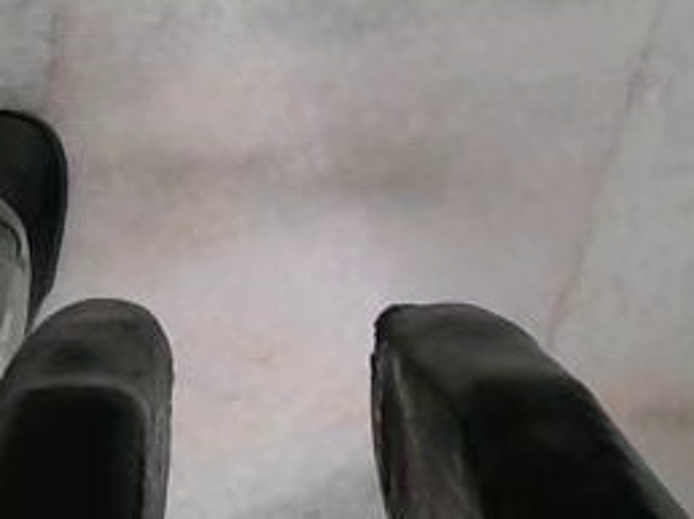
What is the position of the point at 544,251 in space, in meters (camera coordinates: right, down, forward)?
(0.115, -0.005, 0.656)

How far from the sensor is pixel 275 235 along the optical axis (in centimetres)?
62.3

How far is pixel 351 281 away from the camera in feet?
2.087

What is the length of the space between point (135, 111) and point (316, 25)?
112 mm

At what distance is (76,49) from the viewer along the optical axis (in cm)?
58.2

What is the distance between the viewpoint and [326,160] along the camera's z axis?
621mm

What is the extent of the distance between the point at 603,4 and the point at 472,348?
591mm

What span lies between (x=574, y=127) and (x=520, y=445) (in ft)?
1.952

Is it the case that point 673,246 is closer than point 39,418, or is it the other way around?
point 39,418

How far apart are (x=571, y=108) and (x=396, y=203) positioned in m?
0.115

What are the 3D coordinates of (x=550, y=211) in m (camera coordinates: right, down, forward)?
(0.117, -0.029, 0.652)

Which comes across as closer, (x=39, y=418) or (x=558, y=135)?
(x=39, y=418)

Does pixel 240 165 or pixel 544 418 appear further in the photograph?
pixel 240 165

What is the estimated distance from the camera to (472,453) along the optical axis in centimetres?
7.1

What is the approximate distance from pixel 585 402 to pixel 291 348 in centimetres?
56.3

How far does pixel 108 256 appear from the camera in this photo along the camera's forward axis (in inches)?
23.91

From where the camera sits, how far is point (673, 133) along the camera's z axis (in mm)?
659

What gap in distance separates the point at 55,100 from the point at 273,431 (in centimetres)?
23.0

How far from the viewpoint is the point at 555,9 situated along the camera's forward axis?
2.072ft

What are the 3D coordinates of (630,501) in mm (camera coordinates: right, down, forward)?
(17, 14, 67)

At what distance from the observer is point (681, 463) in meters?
0.700
